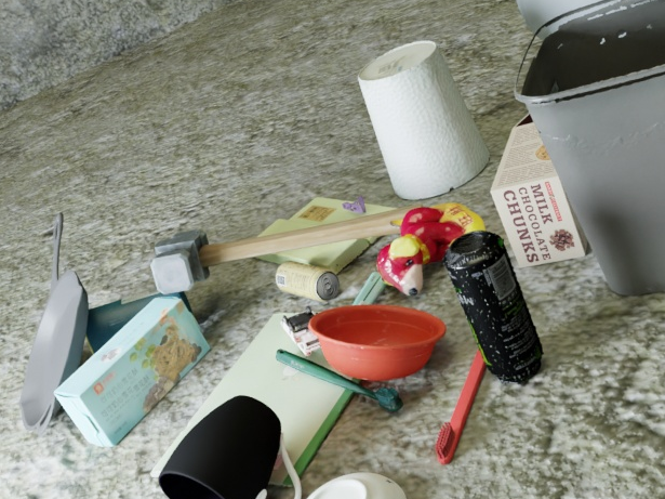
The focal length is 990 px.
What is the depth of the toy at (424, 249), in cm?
109.1
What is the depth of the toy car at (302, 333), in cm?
103.5
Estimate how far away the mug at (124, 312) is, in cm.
120.5
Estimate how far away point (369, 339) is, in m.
0.920
